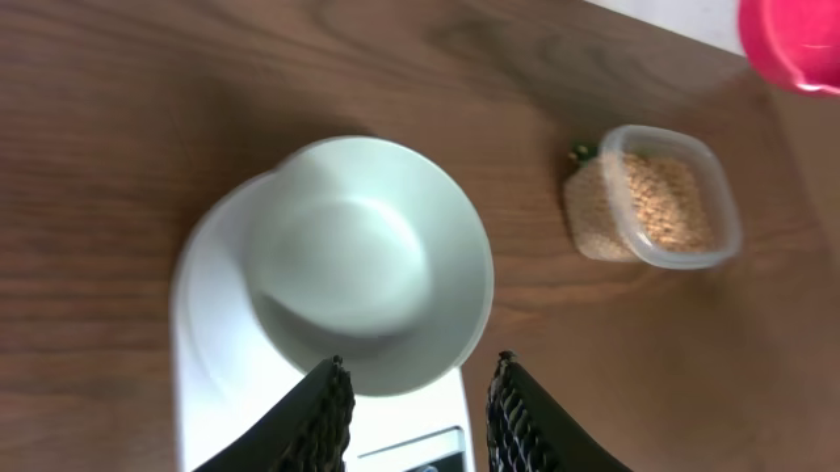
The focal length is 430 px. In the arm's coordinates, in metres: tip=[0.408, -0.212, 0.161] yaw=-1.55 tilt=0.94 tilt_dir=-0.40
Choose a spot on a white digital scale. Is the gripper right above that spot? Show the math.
White digital scale: pixel (234, 374)
Spot straight below the gripper: (271, 393)
Error right in the picture: about -0.024 m
Error up in the picture: about 0.007 m
Picture right, in the arm's axes = (cos(yaw), sin(yaw)) = (cos(-1.55), sin(-1.55)) = (0.021, -1.000)
Picture up, in the arm's axes = (-sin(yaw), cos(yaw)) = (1.000, 0.021)
Move = error right * picture right + error up * picture up = -0.024 * (0.021, -1.000) + 0.007 * (1.000, 0.021) = (0.006, 0.024) m
Target = tip + move = (0.408, -0.212) + (0.006, 0.024) = (0.414, -0.188) m
Length of the move = sqrt(0.006^2 + 0.024^2) = 0.025 m
Lined up (within 0.02 m)? 0.025 >= 0.02, so no
